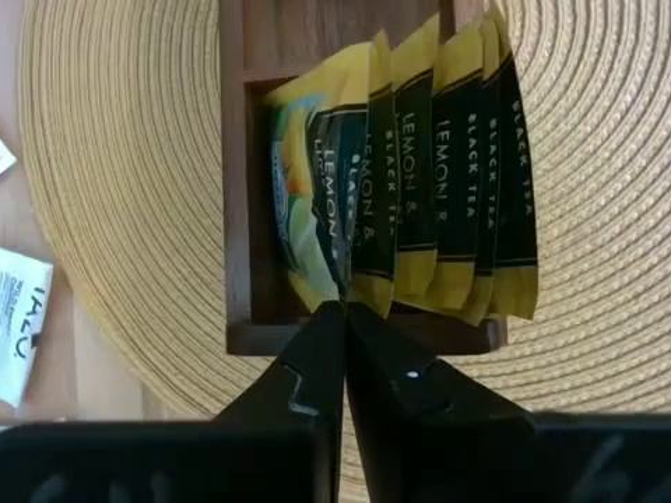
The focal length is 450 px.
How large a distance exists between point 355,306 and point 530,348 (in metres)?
0.096

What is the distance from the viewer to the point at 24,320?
19.5 centimetres

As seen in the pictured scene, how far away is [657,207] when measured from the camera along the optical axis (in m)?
0.165

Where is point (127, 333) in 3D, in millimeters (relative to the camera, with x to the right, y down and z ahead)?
(-91, 36, 192)

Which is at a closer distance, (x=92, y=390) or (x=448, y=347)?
(x=448, y=347)

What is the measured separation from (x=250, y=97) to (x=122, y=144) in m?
0.097

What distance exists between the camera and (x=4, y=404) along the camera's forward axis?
19.8 centimetres

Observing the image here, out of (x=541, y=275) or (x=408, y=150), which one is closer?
(x=408, y=150)

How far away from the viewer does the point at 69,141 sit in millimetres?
201

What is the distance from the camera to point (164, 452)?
0.106 ft

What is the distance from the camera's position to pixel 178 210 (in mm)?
192

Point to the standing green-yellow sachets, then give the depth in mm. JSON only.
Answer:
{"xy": [415, 182], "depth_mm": 116}

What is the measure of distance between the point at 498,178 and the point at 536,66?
88 mm

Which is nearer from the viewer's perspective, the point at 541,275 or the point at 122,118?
the point at 541,275

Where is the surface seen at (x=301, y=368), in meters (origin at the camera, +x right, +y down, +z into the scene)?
(-0.005, 0.018, 0.071)

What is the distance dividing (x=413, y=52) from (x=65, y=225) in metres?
0.169

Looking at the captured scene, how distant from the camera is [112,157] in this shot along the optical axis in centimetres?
19.8

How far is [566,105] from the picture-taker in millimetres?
171
